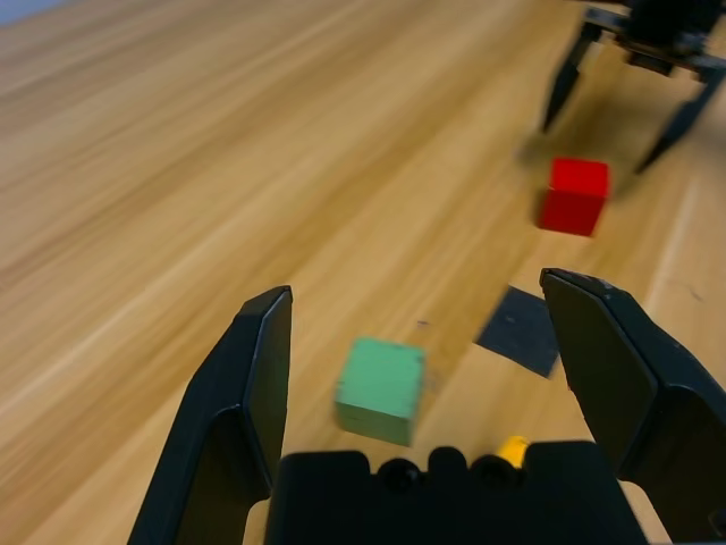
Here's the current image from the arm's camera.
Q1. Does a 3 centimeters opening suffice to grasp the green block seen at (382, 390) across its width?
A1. no

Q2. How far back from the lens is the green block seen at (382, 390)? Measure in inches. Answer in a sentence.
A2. The green block seen at (382, 390) has a depth from the camera of 9.0 inches.

